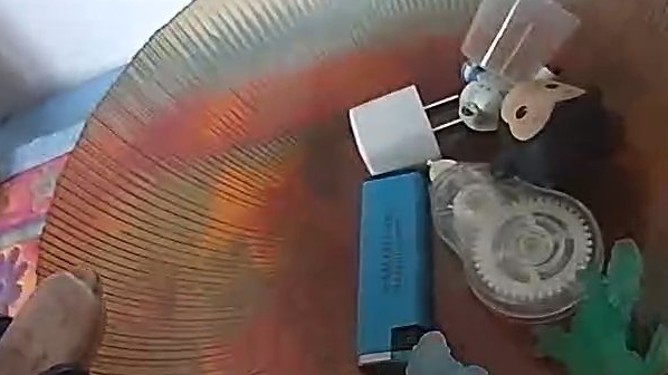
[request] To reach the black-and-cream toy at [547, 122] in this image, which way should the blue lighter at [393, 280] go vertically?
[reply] up
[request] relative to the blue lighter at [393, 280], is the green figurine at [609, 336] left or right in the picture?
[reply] right
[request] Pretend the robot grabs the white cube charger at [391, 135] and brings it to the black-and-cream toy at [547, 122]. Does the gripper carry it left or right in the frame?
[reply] right
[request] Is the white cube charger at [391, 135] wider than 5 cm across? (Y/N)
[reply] N
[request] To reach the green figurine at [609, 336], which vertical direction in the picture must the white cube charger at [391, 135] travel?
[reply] down
